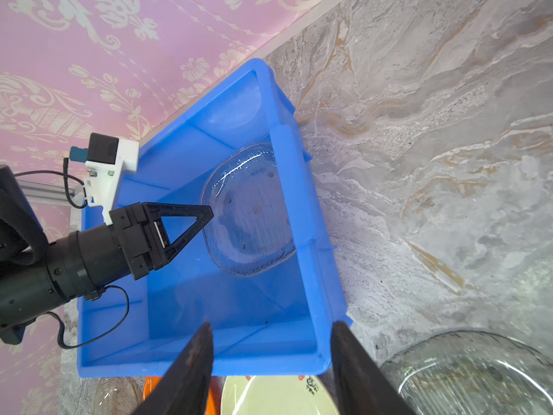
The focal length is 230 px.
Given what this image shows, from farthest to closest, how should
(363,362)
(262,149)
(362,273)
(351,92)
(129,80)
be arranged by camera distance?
1. (129,80)
2. (262,149)
3. (351,92)
4. (362,273)
5. (363,362)

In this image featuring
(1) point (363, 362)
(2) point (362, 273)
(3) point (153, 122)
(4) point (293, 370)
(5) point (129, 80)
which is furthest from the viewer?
(3) point (153, 122)

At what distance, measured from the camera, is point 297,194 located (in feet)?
0.570

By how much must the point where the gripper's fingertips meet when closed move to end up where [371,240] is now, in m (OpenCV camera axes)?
(0.098, -0.018, 0.140)

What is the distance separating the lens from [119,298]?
0.353 metres

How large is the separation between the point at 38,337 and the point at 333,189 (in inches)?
31.42

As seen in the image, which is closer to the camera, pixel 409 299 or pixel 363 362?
pixel 363 362

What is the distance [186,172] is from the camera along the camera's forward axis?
351 mm

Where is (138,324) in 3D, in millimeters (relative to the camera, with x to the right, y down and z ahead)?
(-218, 172, 366)

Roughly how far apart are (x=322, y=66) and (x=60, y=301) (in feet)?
1.186

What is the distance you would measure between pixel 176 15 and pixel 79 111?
271mm

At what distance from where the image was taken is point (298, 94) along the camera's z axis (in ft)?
0.986

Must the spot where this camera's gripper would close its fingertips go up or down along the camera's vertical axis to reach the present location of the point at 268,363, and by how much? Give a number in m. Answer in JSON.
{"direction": "down", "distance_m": 0.055}

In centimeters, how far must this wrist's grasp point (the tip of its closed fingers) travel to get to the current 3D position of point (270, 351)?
10.1

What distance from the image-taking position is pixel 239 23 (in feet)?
1.066

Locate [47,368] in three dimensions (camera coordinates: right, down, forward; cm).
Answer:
(-57.3, 37.5, 57.6)

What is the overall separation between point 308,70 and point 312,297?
263 millimetres

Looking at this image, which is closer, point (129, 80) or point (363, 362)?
point (363, 362)

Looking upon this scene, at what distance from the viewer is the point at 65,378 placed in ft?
1.708

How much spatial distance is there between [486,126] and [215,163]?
1.005 feet

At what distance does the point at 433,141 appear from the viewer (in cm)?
21.9

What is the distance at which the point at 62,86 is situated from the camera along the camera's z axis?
1.199ft

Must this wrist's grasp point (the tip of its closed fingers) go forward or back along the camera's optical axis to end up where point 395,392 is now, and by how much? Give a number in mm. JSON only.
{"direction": "back", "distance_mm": 36}

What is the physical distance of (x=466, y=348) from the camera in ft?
0.626

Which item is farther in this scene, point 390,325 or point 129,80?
point 129,80

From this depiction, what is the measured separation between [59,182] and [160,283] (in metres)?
0.521

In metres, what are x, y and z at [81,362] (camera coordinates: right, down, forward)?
(-0.255, 0.190, 0.302)
